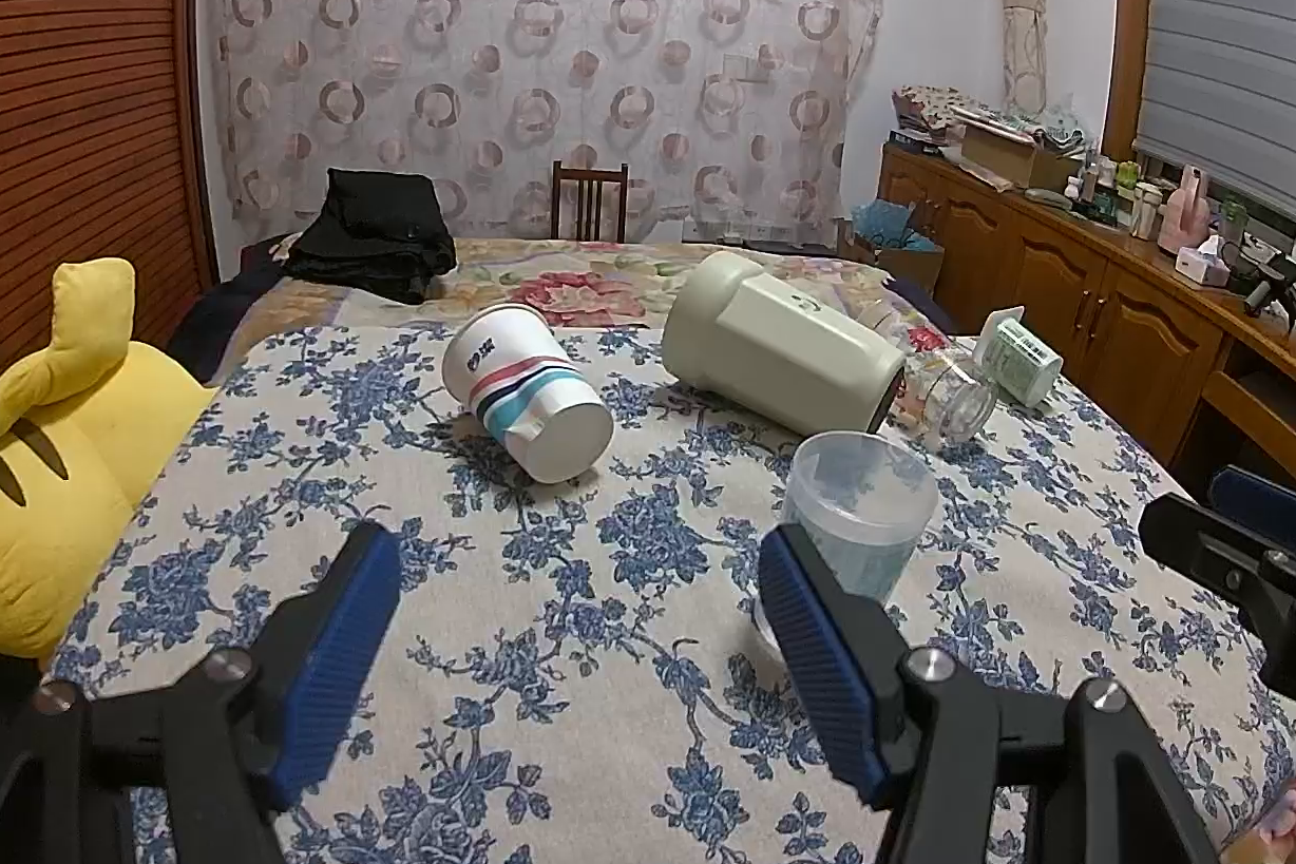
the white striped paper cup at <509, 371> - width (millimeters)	55
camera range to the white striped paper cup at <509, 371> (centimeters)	34
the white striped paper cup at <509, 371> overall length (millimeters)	104
